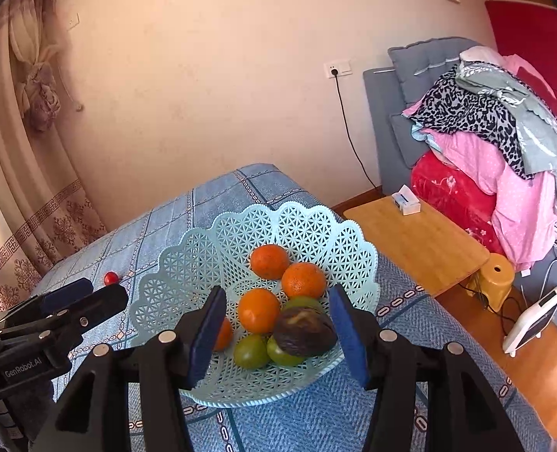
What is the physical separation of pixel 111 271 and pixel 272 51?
3.953 ft

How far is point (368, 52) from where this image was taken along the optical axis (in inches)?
43.26

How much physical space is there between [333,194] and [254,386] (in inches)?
56.98

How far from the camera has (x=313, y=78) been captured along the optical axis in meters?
1.11

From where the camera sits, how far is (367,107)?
127.4 centimetres

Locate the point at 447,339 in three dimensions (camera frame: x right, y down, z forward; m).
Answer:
(0.131, 0.088, 0.134)

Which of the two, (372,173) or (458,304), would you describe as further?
(372,173)

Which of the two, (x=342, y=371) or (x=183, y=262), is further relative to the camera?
(x=183, y=262)

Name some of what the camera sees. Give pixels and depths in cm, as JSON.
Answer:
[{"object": "dark brown wrinkled round fruit", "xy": [305, 332], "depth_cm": 13.0}, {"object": "pale blue perforated plastic basket", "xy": [187, 260], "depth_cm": 25.0}]

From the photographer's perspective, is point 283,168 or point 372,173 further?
point 372,173

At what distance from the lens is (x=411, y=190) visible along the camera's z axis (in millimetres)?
1194

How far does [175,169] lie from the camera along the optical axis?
1129 millimetres

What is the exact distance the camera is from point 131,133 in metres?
0.96

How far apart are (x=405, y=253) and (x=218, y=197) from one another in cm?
68.8

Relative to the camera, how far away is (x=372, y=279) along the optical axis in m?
0.16

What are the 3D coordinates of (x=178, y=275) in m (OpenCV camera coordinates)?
(-0.108, 0.053, 0.236)

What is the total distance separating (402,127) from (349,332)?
1368 mm

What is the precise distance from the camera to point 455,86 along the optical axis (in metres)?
0.85
